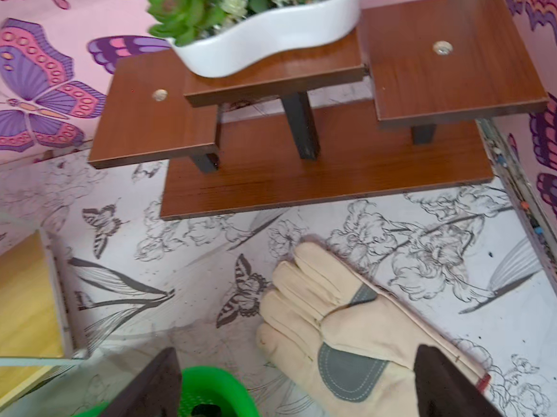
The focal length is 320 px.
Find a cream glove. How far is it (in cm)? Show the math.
Position in the image: (337, 335)
Edges: (323, 407), (403, 307)
Size in pixels = √((403 − 323)² + (407 − 307)²) = 128 px
Actual size ≈ 13.3 cm
Distance = focal length × actual size ÷ size in pixels = 320 × 13.3 ÷ 128 = 33.2 cm
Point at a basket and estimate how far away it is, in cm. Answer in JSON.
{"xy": [209, 385], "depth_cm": 30.3}
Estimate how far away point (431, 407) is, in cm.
8.9
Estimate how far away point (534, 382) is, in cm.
32.6
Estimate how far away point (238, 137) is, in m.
0.518
